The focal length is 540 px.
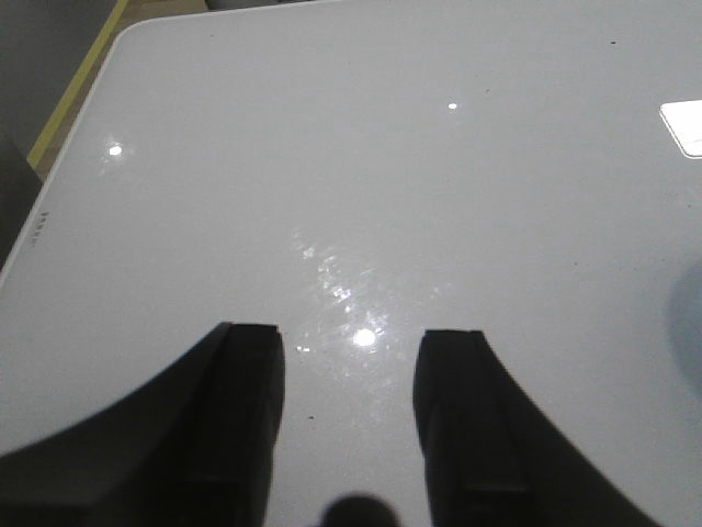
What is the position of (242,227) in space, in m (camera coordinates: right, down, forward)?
(-0.100, -0.010, 0.494)

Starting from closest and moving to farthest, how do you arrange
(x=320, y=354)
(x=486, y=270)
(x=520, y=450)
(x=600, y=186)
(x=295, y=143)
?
(x=520, y=450) < (x=320, y=354) < (x=486, y=270) < (x=600, y=186) < (x=295, y=143)

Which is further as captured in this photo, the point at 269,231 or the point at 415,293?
the point at 269,231

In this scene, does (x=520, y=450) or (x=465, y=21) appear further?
(x=465, y=21)

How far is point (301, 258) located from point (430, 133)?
7.67 inches

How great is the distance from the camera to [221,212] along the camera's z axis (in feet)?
1.673

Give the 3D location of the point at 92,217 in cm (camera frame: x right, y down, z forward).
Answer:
(-25.1, -2.1, 52.5)

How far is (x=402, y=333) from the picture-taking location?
1.324ft

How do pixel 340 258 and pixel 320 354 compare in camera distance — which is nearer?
pixel 320 354

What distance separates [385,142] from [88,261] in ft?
0.991

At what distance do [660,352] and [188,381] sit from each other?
0.372m

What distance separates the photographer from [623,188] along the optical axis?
46.9 cm

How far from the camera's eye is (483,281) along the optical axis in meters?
0.424

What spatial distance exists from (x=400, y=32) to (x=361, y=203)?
29.7 cm

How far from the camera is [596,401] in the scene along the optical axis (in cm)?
35.5

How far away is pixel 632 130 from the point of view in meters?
0.514

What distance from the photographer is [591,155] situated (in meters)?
0.499

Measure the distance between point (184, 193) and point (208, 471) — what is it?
486 millimetres

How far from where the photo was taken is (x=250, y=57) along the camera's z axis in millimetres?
683

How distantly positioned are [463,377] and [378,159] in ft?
1.462

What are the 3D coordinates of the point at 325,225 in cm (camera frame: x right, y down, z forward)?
(-2.4, -1.2, 48.3)

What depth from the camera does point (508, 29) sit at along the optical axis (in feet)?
2.145

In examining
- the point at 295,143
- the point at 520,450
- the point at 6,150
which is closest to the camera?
the point at 520,450
